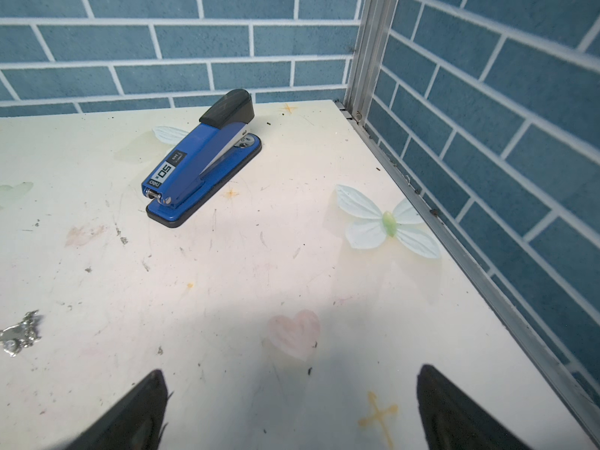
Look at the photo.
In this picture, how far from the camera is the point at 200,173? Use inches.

Depth: 9.1 inches.

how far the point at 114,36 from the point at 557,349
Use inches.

Estimated: 21.9 inches.

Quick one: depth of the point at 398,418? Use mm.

I'd say 153 millimeters.

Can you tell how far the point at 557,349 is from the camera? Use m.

That's 0.228 meters.

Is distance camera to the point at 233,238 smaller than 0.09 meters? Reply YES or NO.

NO

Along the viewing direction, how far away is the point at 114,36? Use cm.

Depth: 30.6 centimeters.

